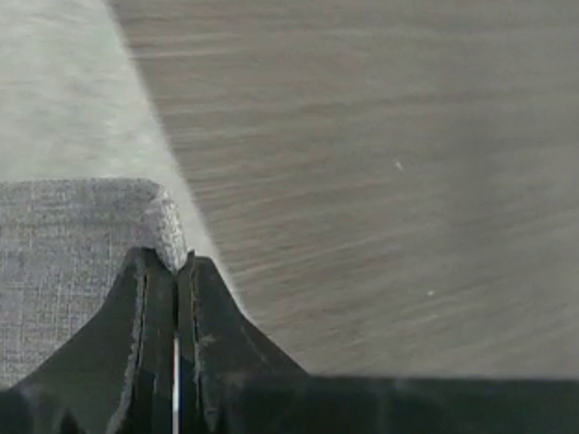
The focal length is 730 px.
Length of the straight line joining the spot at x=488, y=145 and the spot at x=167, y=295 in m? Just the number. 0.314
Estimate the distance that separates the spot at x=351, y=221 and the spot at x=158, y=149. (in m) Just the number. 0.103
depth from camera for the spot at x=351, y=221
(in m) Just the number. 0.334
Who's farther from the camera here, the spot at x=167, y=295 or the spot at x=390, y=128? spot at x=390, y=128
I want to know how far the spot at x=158, y=149 is from the camera. (in m) Just the number. 0.270
Tell me the distance from the viewpoint to the spot at x=173, y=334. (in m) Just the number. 0.099
